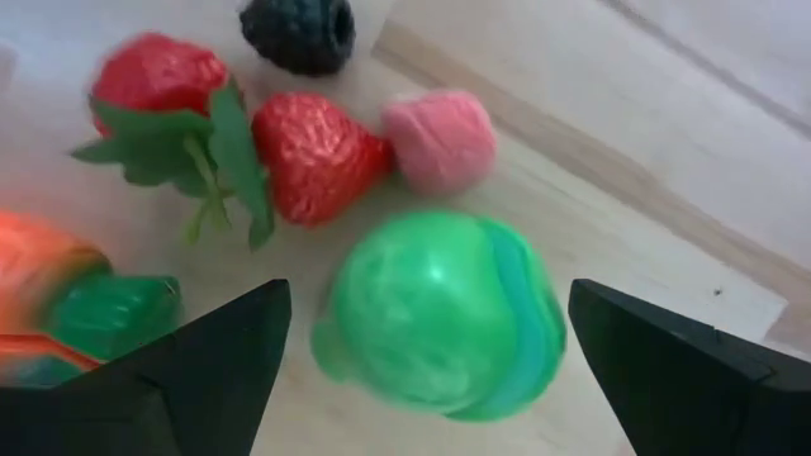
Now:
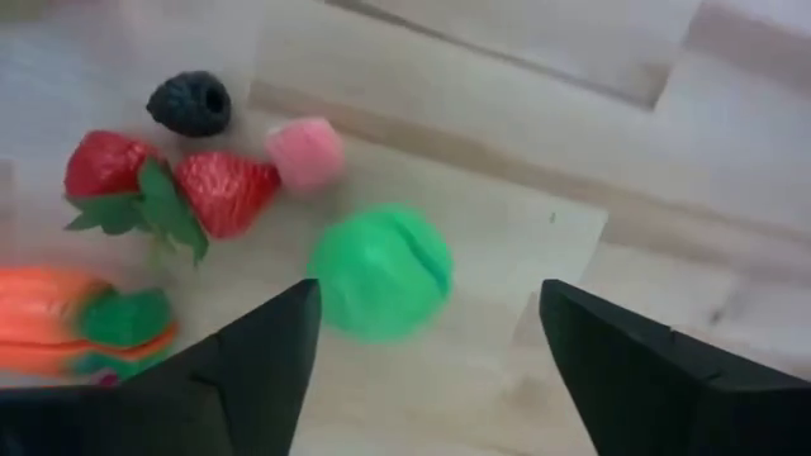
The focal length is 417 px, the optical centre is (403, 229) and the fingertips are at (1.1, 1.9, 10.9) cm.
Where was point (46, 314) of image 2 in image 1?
[2, 282]
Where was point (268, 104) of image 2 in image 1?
[396, 58]
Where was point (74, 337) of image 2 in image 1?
[32, 329]
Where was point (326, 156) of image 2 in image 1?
[479, 143]
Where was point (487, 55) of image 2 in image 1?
[700, 66]
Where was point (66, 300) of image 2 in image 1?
[36, 267]
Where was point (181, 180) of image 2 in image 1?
[269, 123]
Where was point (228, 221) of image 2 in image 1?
[320, 199]
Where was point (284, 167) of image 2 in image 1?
[415, 146]
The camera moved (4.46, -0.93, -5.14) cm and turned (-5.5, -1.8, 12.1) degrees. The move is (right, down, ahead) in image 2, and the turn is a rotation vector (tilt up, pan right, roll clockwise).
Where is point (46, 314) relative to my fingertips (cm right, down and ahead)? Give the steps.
In image 1: (2, 282)
Lens distortion: small
Corrected for the turn = (2, 282) rotated by (5.5, 1.8, -12.1) degrees = (47, 319)
Parallax in y = 319 - 314 = 5 px, too small to triangulate
Depth by eye: about 14.6 cm
Right of the camera: about -12.7 cm
Down from the camera: about 3.1 cm
Offset = (right, down, depth) - fingertips = (-12.7, 3.1, 14.6) - (1.1, 1.9, 10.9) = (-13.8, 1.2, 3.7) cm
Between the fingers? no
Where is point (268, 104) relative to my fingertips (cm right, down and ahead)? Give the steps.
In image 1: (396, 58)
Lens distortion: small
Corrected for the turn = (396, 58) rotated by (5.5, 1.8, -12.1) degrees = (367, 14)
Parallax in x = 367 - 268 = 99 px
Pixels from centre = 367 - 403 = -36 px
Depth = (focal length * move right - pixels from centre * move ahead) / parallax = (417 * 4.46 - (-36) * (-5.14)) / 99 = (1859.82 - 185.04) / 99 = 1674.78 / 99 = 16.9 cm
Right of the camera = (x - centre x) * depth / focal length = (268 - 403) * 16.9 / 417 = -5.5 cm
Down from the camera = (y - centre y) * depth / focal length = (104 - 229) * 16.9 / 417 = -5.1 cm
Offset = (right, down, depth) - fingertips = (-5.5, -5.1, 16.9) - (1.1, 1.9, 10.9) = (-6.6, -7.0, 6.0) cm
Between the fingers? no
